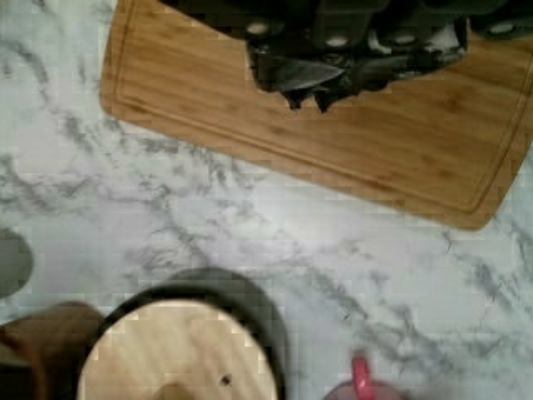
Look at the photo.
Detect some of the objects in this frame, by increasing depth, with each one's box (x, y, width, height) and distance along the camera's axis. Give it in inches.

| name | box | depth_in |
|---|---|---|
| pot with wooden lid | [78, 268, 210, 132] | 14.2 |
| gray cylindrical container | [100, 268, 191, 132] | 16.3 |

